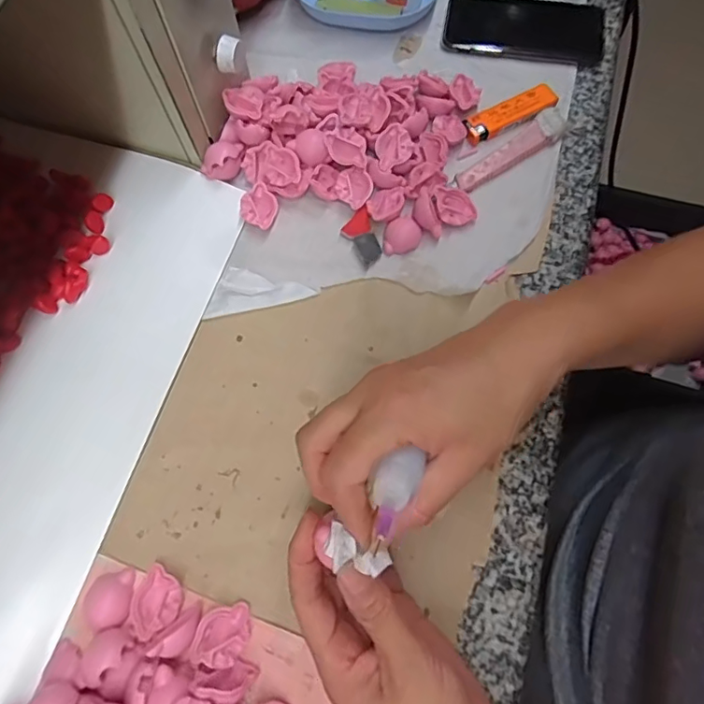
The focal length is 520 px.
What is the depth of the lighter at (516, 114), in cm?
43.2
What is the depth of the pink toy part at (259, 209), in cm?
41.2
